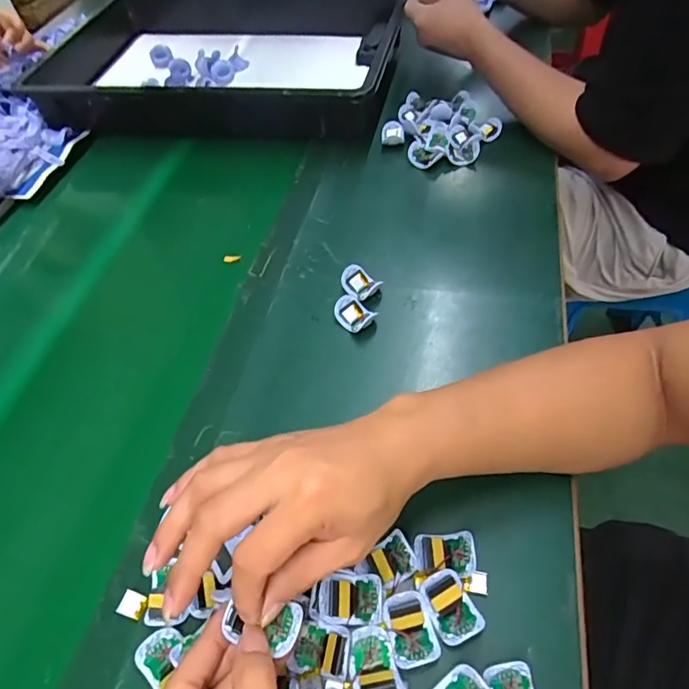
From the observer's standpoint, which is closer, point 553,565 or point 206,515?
point 206,515

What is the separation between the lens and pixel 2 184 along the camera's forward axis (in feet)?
2.218

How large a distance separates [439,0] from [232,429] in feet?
2.009

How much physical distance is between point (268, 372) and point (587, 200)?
0.569m

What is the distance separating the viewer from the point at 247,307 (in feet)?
1.712

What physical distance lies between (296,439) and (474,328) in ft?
0.828

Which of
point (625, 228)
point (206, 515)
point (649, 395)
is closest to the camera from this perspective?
point (206, 515)

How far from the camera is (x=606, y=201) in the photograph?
734mm

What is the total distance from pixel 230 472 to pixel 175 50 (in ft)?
3.193

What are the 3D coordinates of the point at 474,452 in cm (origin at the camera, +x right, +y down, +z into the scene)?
(8.6, 7.2, 32.7)

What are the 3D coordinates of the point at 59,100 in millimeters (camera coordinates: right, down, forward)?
(-421, -361, 727)

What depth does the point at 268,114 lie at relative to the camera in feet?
2.228

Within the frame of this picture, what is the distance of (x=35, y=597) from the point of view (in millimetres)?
545

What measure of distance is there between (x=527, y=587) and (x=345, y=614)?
5.10 inches

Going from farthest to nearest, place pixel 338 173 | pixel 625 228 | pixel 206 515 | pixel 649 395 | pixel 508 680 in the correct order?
pixel 625 228 → pixel 338 173 → pixel 649 395 → pixel 508 680 → pixel 206 515

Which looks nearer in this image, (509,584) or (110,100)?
(509,584)

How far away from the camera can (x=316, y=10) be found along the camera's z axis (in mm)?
853

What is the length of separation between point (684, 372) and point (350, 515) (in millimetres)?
262

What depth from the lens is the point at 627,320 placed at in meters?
1.281

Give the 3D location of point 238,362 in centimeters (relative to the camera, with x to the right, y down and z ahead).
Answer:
(-10.3, 1.8, 47.6)

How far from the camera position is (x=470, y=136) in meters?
0.667

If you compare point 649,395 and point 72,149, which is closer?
point 649,395

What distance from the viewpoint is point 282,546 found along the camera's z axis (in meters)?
0.255
